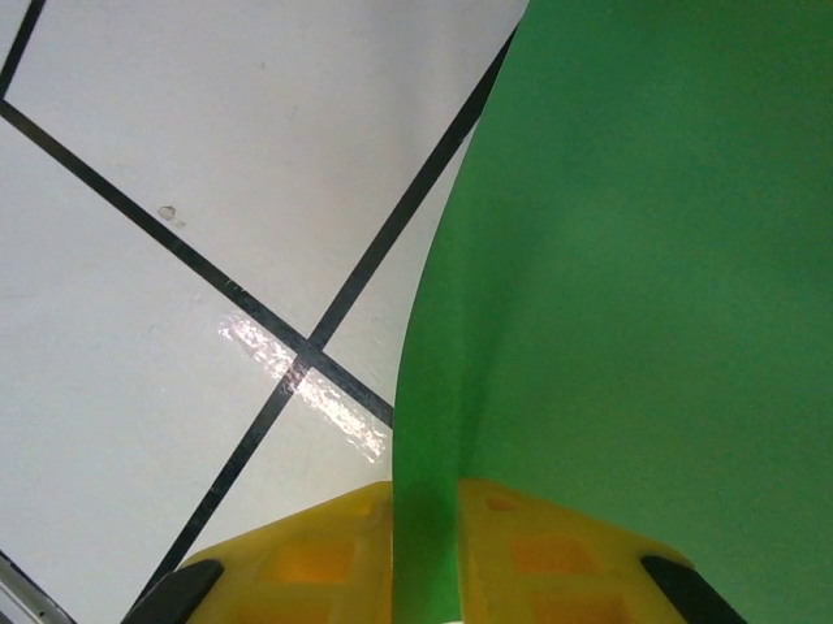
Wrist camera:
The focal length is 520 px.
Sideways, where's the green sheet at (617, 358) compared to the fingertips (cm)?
Right by 3.4 cm.
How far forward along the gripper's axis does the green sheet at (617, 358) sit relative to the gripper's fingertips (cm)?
Approx. 1.2 cm.
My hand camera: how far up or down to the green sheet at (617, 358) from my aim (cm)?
Up by 2.4 cm.
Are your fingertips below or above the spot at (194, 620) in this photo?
Above.
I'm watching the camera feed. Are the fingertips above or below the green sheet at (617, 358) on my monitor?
Below.
